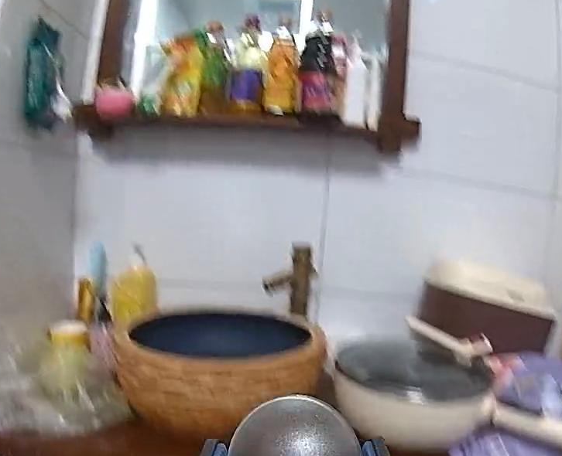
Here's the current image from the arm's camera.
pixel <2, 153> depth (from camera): 29.0 inches
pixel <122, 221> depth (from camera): 42.5 inches
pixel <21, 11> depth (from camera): 28.2 inches
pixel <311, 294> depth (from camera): 43.2 inches
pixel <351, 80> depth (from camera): 39.0 inches
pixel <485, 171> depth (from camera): 43.0 inches
